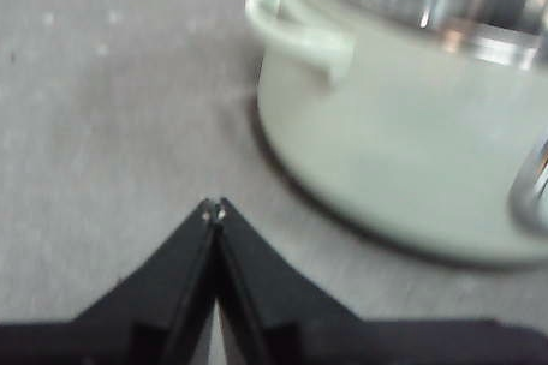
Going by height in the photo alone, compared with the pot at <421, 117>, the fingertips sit lower.
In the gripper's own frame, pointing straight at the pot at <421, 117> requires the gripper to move down.
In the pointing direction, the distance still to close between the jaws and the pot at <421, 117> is 0.130 m.
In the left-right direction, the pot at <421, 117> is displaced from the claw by 0.100 m right.
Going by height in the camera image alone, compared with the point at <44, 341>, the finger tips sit higher.
